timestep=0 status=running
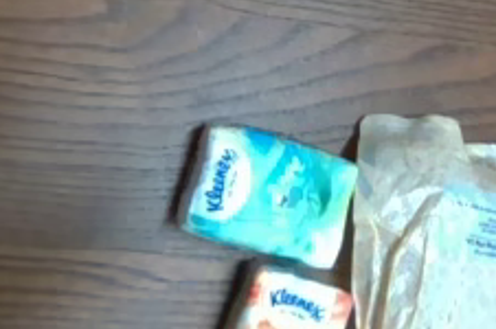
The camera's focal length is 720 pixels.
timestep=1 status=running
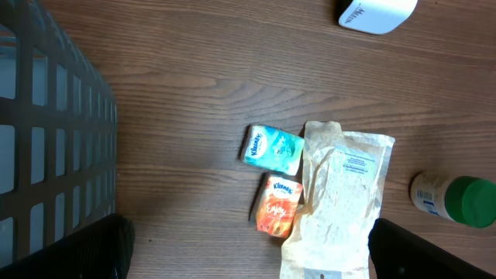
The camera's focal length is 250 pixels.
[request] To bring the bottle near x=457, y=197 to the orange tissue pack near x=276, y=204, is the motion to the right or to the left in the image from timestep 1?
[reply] left
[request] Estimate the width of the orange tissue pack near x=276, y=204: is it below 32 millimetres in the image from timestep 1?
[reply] no
